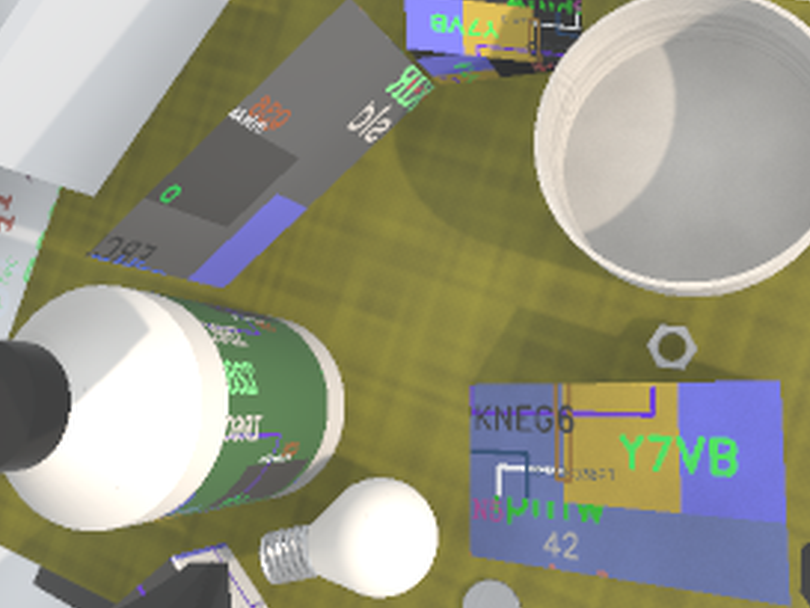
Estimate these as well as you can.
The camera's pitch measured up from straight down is 19°.
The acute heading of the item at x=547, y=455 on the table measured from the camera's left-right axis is 1°.
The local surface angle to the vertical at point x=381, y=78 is 0°.
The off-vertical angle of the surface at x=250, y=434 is 0°.
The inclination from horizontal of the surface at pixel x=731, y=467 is 30°.
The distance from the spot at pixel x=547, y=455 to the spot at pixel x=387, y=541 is 5.5 cm.
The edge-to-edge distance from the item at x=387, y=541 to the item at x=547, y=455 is 1.3 cm.
